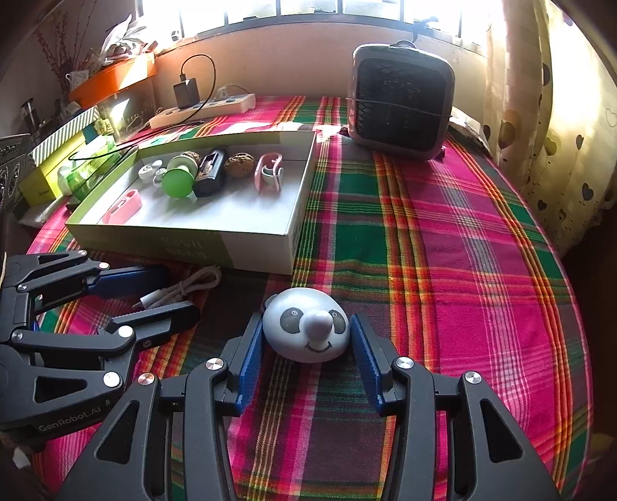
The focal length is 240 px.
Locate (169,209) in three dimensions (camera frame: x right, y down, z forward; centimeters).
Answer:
(-13.0, -4.7, 19.6)

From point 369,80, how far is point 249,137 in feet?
0.461

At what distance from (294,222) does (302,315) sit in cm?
5.6

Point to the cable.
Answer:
(181, 289)

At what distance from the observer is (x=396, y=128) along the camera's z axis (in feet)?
0.707

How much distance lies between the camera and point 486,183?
0.741 ft

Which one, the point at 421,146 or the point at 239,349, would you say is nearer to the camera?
the point at 239,349

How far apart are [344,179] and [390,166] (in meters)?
0.059

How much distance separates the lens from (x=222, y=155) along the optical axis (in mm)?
213

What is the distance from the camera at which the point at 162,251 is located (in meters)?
0.146

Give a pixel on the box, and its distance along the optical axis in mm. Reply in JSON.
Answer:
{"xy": [185, 239], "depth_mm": 131}

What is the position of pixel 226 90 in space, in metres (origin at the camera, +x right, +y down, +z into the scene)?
(-0.172, -0.362, 0.396)

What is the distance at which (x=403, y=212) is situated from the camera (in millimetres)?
183

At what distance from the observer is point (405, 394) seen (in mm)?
65

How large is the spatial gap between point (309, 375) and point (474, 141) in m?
0.429

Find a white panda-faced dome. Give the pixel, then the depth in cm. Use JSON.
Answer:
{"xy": [307, 326], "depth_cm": 10.3}

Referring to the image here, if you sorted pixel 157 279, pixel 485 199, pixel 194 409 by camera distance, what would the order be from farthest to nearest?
1. pixel 485 199
2. pixel 157 279
3. pixel 194 409

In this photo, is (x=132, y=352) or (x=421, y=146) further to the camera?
(x=421, y=146)

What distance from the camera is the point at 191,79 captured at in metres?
0.357

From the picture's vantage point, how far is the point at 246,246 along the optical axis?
0.426 feet
